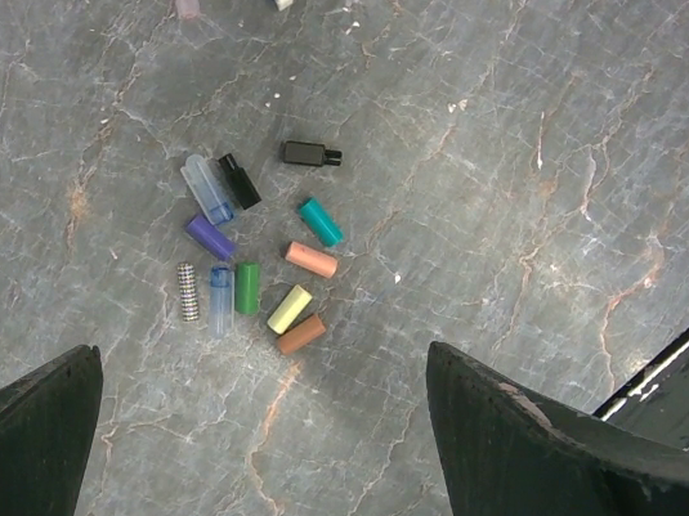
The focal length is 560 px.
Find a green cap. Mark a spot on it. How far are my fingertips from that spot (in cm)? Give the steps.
Where the fingertips would meet: at (261, 354), depth ~ 14.9 cm
Green cap: at (246, 282), depth ~ 33.8 cm
Forward = object depth - fingertip depth = 33.8 - 14.9 = 18.9 cm
Right of the fingertips ~ -1.1 cm
Down from the fingertips ~ -2.0 cm
Straight-line distance = sqrt(forward**2 + right**2 + down**2) = sqrt(18.9**2 + (-1.1)**2 + (-2.0)**2) = 19.0 cm
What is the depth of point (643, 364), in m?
0.361
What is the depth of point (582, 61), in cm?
32.8
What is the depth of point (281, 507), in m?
0.372
